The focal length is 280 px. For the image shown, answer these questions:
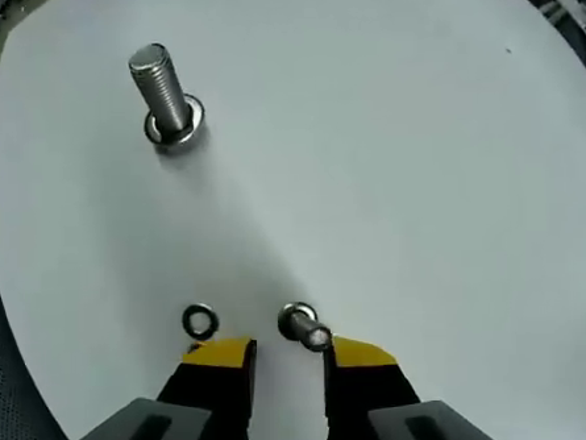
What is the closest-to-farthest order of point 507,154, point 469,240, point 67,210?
point 67,210 < point 469,240 < point 507,154

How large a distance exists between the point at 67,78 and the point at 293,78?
0.200m

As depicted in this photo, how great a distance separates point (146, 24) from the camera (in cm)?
18.1

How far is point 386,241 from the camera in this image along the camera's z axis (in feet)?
0.501

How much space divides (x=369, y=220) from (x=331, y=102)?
82 mm

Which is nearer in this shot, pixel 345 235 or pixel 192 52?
pixel 345 235

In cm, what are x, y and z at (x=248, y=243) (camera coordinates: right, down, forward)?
(-2.3, 1.2, 14.4)

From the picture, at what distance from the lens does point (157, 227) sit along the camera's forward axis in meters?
0.141

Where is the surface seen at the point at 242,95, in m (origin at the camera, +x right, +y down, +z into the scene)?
(-0.032, -0.081, 0.167)

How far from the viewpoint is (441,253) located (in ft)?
0.509

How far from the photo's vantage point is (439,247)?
15.6 cm

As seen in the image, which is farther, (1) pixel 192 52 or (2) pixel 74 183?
(1) pixel 192 52

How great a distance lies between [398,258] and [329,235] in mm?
43

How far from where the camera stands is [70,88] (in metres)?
0.158

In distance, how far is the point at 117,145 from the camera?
5.89 inches

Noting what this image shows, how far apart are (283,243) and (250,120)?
0.256 ft

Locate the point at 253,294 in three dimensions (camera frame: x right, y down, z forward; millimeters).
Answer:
(-20, 38, 138)

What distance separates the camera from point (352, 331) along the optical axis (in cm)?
13.8

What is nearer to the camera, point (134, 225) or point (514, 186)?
point (134, 225)

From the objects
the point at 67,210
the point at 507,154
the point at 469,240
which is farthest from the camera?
the point at 507,154

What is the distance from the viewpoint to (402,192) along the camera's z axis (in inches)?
6.36

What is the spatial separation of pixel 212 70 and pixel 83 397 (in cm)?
23.7

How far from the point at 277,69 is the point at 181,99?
0.274 ft
